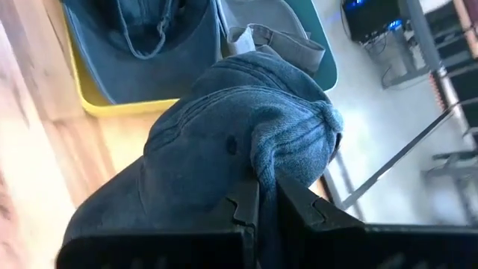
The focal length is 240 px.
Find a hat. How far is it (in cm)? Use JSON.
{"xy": [146, 40], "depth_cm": 31.3}
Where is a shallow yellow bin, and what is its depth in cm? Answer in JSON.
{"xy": [92, 93], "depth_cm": 27.7}
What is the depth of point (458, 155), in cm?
309.9
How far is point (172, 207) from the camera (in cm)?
12.2
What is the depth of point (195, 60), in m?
0.338
